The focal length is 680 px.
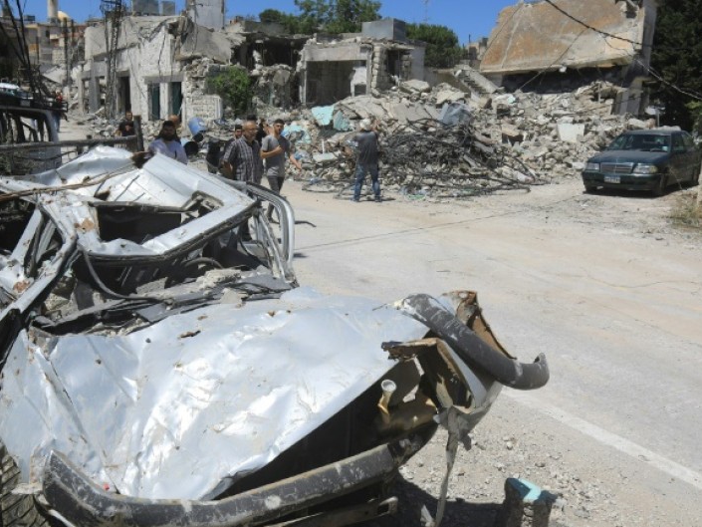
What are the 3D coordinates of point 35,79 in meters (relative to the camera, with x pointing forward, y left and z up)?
(10.90, 5.16, 3.01)

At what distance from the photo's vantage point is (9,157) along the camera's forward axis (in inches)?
254

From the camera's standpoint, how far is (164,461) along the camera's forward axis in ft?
7.91

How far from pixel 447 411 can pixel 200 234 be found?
72.3 inches

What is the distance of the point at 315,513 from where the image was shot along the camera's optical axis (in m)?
2.58

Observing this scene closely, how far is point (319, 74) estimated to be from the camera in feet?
113

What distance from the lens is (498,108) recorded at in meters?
27.4

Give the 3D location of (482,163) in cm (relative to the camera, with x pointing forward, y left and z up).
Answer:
(1777, -340, 258)

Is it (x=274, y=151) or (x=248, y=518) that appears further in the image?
(x=274, y=151)

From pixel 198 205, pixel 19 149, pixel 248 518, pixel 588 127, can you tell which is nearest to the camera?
pixel 248 518

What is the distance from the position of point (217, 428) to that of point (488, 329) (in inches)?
49.4

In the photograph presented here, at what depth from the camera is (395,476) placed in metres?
2.88

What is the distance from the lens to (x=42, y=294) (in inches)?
126

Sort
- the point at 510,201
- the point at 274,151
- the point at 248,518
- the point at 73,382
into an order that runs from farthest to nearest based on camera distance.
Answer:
the point at 510,201
the point at 274,151
the point at 73,382
the point at 248,518

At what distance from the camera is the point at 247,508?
2.29 m

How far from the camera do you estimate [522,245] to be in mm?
10589

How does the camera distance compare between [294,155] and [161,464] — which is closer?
[161,464]

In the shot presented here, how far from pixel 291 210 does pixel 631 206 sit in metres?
12.0

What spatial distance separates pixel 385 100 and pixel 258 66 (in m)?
8.98

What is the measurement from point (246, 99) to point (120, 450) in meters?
28.9

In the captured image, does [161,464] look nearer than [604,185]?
Yes

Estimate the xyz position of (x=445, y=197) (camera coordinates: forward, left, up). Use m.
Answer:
(15.30, -2.11, 1.47)

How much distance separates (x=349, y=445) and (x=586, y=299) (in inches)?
217
